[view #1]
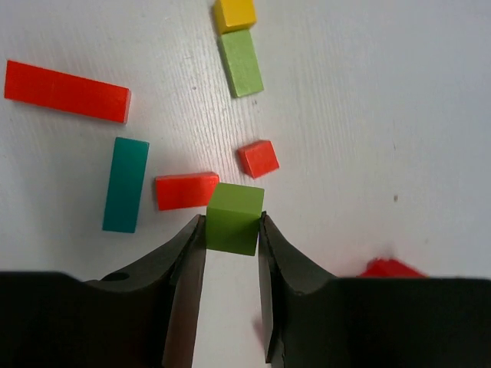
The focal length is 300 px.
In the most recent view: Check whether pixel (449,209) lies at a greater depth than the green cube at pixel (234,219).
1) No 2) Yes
2) Yes
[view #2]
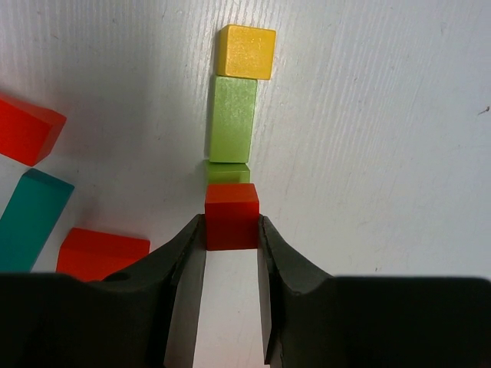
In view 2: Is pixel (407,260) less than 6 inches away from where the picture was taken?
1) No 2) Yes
1) No
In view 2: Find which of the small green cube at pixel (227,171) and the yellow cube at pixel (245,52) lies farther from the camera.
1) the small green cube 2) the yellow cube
1) the small green cube
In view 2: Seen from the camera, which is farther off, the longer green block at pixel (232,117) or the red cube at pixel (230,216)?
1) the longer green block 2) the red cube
1) the longer green block
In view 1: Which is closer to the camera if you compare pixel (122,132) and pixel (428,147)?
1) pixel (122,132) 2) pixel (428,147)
1) pixel (122,132)
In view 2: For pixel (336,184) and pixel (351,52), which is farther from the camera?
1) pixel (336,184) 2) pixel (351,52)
1) pixel (336,184)
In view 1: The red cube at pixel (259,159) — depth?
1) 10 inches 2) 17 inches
1) 10 inches
